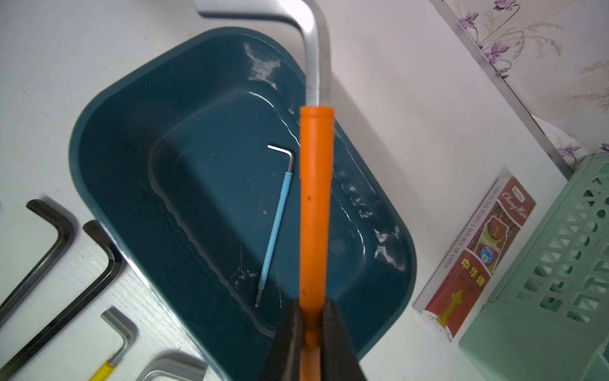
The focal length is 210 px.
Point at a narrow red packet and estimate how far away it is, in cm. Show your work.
Location: (451, 292)
Edge pixels: (431, 323), (521, 185)
Size in the image = √((521 − 431)² + (323 − 185)²) = 165 px
True size ≈ 20.0 cm
Distance from the camera = focal length × true size ÷ size in the image = 210 × 20.0 ÷ 165 = 25.5 cm
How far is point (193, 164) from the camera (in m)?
0.20
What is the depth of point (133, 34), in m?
0.20
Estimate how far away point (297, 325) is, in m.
0.08
